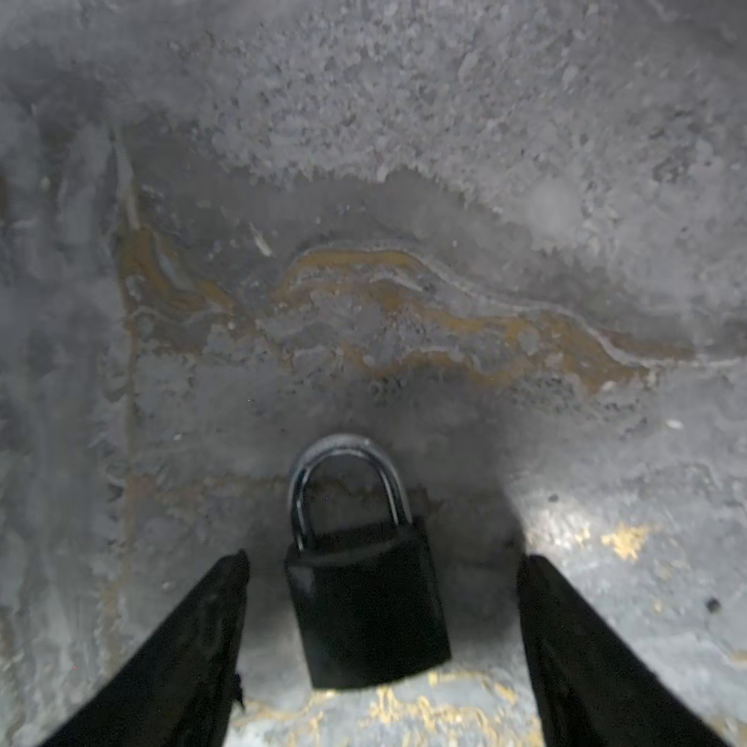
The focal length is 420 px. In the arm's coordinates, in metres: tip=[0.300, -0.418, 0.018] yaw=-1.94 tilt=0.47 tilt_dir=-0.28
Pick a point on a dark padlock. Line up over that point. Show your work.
Dark padlock: at (360, 574)
Going straight down, the gripper lands at: (381, 591)
Gap right in the picture: about -0.005 m
Gap up in the picture: about 0.007 m
Picture right, in the arm's axes = (cos(yaw), sin(yaw)) = (cos(-1.94), sin(-1.94)) = (-0.361, -0.933)
Picture up, in the arm's axes = (-sin(yaw), cos(yaw)) = (0.933, -0.361)
Move = gap right * picture right + gap up * picture up = -0.005 * (-0.361, -0.933) + 0.007 * (0.933, -0.361) = (0.008, 0.002) m
New position = tip + move = (0.300, -0.418) + (0.008, 0.002) = (0.308, -0.416) m
Distance to move = sqrt(0.008^2 + 0.002^2) = 0.008 m
Lined up already (within 0.02 m)? 0.008 < 0.02, so yes
